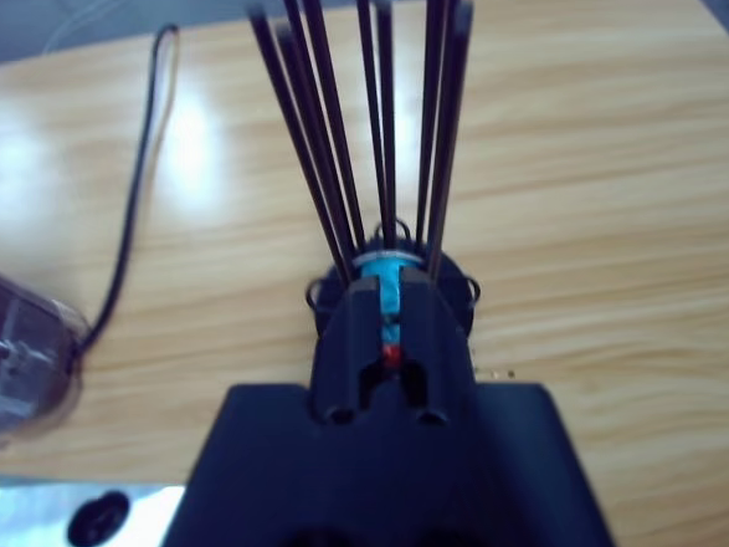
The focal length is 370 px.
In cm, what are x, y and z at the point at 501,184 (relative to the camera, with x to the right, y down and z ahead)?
(11.3, -7.3, 30.4)

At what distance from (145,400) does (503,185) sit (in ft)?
1.010

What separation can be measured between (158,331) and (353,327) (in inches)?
9.10

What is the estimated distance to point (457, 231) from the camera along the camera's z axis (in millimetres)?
287

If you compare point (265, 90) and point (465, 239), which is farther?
point (265, 90)

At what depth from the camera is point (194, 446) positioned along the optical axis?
0.231 m

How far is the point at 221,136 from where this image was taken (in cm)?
35.1

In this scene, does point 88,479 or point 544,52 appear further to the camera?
point 544,52

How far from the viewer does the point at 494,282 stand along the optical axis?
0.869 feet

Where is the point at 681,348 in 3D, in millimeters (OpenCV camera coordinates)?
(214, 50, 232)

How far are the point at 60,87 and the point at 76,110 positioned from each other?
0.162ft

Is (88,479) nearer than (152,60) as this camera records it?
Yes

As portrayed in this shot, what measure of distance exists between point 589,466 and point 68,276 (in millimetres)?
391

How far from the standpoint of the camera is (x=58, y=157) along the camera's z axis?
356 mm

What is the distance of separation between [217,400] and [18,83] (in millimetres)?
435

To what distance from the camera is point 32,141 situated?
370 millimetres

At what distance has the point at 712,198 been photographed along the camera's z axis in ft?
0.923

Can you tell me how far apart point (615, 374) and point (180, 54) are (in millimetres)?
495

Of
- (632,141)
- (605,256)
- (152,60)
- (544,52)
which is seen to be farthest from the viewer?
(152,60)

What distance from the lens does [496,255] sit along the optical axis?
0.275 m

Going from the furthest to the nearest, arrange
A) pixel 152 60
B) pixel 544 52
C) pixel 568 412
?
1. pixel 152 60
2. pixel 544 52
3. pixel 568 412

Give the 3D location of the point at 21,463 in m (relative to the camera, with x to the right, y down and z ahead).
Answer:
(-0.221, 0.122, 0.235)

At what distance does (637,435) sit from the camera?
0.693 ft
